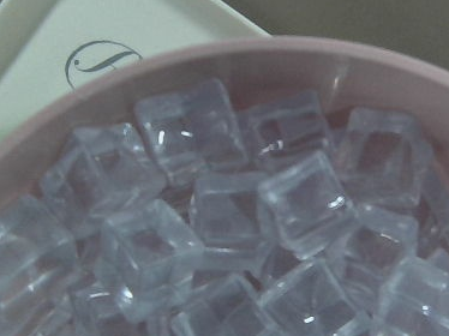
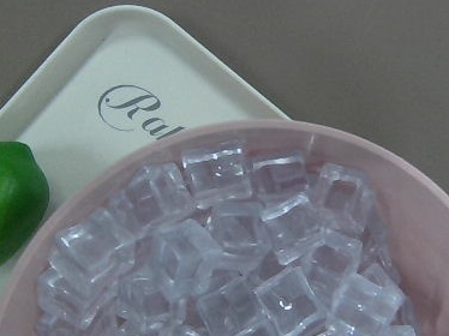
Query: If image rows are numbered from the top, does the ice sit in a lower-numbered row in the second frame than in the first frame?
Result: No
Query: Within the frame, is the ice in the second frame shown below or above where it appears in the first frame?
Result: Below
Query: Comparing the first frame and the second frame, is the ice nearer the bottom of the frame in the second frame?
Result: Yes
